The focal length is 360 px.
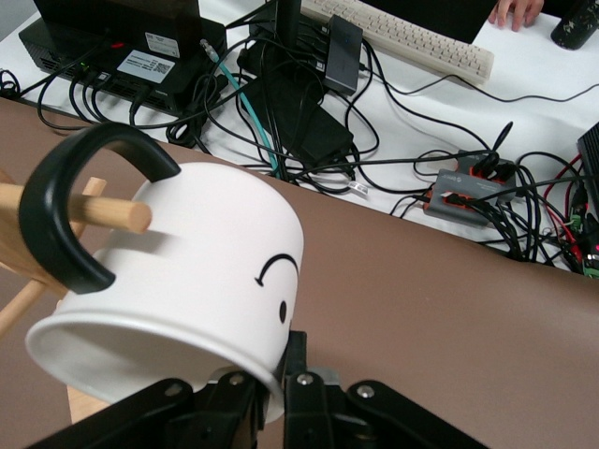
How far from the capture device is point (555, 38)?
81.1 centimetres

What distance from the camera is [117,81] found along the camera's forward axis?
0.548 meters

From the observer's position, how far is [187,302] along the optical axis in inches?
4.61

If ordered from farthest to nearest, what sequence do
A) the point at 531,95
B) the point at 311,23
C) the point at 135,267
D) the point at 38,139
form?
the point at 531,95 → the point at 311,23 → the point at 38,139 → the point at 135,267

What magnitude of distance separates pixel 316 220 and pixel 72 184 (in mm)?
411

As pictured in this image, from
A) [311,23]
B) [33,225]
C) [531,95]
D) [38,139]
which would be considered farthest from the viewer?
[531,95]

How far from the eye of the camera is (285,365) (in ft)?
0.452

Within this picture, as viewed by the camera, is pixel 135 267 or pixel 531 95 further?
pixel 531 95

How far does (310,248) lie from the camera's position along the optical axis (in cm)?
48.6

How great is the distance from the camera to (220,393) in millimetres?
112

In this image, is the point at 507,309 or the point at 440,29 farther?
the point at 440,29

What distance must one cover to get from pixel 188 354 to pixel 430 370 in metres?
0.344

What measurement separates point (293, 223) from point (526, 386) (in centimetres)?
42.8

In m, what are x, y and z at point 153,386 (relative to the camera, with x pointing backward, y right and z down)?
(-0.113, -0.047, 0.050)

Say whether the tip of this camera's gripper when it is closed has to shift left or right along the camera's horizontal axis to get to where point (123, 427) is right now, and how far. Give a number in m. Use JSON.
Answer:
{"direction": "left", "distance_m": 0.037}

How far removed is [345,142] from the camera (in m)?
0.556

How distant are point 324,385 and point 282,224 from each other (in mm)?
71

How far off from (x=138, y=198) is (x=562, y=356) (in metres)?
0.535

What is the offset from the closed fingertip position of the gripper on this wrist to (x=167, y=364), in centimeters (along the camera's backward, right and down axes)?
(-1.0, -5.5, 0.4)

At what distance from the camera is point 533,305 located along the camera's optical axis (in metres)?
0.487

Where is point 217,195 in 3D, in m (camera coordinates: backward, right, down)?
(-0.147, -0.034, -0.014)

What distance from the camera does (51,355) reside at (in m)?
0.143

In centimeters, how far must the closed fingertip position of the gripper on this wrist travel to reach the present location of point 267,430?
26.5

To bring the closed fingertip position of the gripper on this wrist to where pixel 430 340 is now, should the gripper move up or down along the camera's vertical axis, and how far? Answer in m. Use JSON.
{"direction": "down", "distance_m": 0.076}

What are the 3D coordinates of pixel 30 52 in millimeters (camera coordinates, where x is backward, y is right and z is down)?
(-567, -428, -277)

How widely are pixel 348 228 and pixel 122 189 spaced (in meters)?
0.315
